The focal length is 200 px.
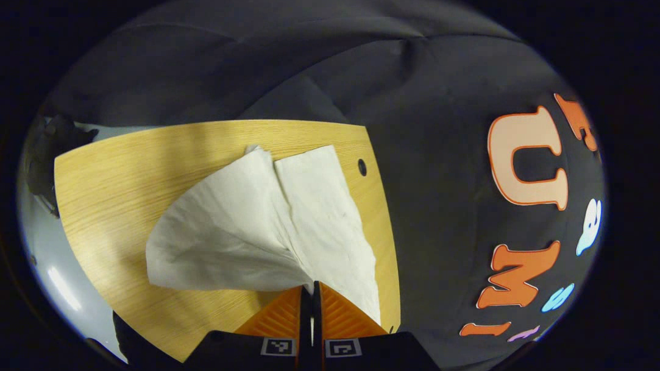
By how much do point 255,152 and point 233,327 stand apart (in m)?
0.267

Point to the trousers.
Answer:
[263,228]

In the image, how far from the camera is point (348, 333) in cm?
6.5

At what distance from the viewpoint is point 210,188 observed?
189 millimetres

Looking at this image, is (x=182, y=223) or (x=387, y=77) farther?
(x=387, y=77)

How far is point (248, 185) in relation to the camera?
229 mm

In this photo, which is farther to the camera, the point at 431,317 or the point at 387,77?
the point at 431,317

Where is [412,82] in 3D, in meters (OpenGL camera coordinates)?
(0.256, 0.361, -0.482)

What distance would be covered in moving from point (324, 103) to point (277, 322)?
0.662m

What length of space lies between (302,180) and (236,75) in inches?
15.88

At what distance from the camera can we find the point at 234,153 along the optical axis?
9.26 inches

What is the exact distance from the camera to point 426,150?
1.841ft

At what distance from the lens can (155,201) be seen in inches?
5.54

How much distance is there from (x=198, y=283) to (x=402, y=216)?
0.681 metres

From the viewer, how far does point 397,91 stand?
1.719 ft

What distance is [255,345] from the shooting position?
0.046 metres

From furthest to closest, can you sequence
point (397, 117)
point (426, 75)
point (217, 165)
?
point (397, 117) > point (426, 75) > point (217, 165)

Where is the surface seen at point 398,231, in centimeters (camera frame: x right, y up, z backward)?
(27.1, -20.0, -71.3)
